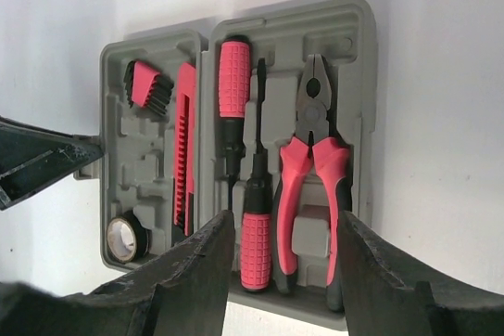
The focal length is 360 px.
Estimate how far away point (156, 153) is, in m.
0.305
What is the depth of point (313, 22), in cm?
23.0
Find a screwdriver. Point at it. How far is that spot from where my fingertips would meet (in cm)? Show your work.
Where the fingertips would meet: pixel (284, 217), depth ~ 14.9 cm
Screwdriver: pixel (256, 252), depth ~ 25.0 cm
Ahead = object depth - fingertip depth = 25.0 - 14.9 = 10.1 cm
Right of the fingertips ~ -2.1 cm
Down from the fingertips ~ 3.6 cm
Total distance = sqrt(ahead**2 + right**2 + down**2) = sqrt(10.1**2 + (-2.1)**2 + 3.6**2) = 10.9 cm
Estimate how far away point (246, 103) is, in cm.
25.7
